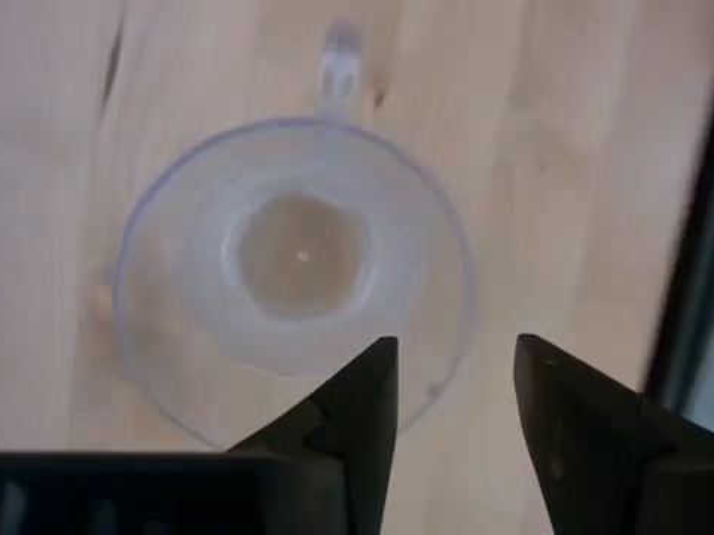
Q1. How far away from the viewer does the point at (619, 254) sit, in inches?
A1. The point at (619, 254) has a depth from the camera of 8.2 in.

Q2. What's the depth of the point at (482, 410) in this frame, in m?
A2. The range from the camera to the point at (482, 410) is 0.209 m.

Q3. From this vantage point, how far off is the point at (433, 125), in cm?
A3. The depth of the point at (433, 125) is 18.6 cm.

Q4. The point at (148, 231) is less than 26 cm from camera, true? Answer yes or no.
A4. Yes

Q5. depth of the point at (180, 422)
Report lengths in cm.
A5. The point at (180, 422) has a depth from the camera of 19.0 cm.

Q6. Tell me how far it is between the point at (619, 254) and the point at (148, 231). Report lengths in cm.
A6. The distance separating the point at (619, 254) and the point at (148, 231) is roughly 19.5 cm.

